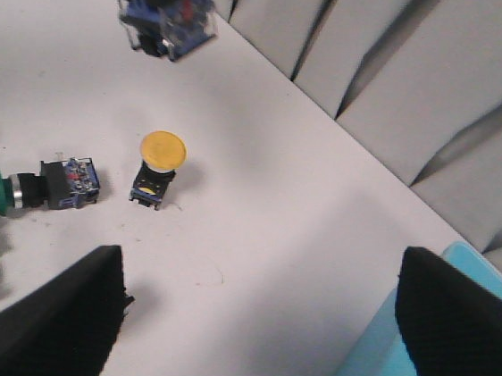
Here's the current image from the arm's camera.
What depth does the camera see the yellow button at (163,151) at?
36.1 centimetres
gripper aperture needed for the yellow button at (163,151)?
3.5 centimetres
